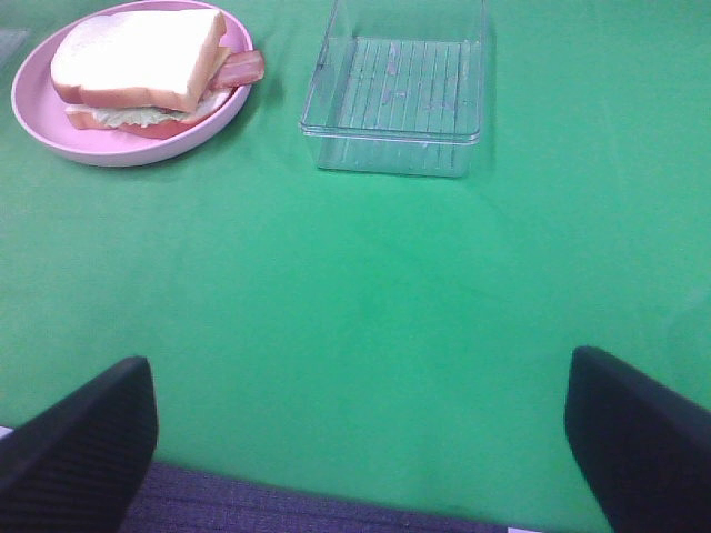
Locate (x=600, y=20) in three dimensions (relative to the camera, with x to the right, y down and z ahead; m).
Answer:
(0.222, -0.205, 0.509)

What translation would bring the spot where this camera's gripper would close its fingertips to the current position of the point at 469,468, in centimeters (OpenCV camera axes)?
(6.1, 8.8, 18.0)

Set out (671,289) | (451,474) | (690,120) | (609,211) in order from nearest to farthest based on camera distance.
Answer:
1. (451,474)
2. (671,289)
3. (609,211)
4. (690,120)

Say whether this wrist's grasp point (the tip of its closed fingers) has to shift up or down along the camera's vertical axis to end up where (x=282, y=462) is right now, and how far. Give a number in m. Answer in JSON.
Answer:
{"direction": "down", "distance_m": 0.088}

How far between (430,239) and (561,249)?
0.09 metres

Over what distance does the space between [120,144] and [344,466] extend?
0.31m

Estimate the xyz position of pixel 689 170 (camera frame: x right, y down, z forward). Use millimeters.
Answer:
(241, -55, 405)

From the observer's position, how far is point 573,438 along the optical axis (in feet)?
0.39

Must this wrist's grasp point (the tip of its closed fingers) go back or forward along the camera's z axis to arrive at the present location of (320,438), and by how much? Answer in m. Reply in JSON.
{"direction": "forward", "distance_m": 0.194}

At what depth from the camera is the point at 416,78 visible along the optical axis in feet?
1.58

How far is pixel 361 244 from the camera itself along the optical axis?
1.270 feet

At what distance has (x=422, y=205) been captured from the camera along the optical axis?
40.3 cm

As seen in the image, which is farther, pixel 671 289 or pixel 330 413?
pixel 671 289

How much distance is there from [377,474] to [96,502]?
229 millimetres

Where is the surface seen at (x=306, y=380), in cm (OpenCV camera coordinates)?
(-3.0, 8.0, 33.4)

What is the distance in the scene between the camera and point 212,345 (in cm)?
35.1

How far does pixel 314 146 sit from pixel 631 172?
0.759ft

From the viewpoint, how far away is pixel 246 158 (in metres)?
0.44

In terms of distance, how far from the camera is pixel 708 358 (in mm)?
325

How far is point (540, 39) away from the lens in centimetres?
50.0

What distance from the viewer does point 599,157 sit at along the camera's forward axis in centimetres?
41.8

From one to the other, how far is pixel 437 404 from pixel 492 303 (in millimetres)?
76

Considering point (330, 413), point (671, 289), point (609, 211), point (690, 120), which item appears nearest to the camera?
point (330, 413)

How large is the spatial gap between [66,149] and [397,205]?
0.826 ft

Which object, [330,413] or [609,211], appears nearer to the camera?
[330,413]

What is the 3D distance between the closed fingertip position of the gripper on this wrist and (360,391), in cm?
21.5

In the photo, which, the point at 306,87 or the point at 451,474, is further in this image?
the point at 306,87
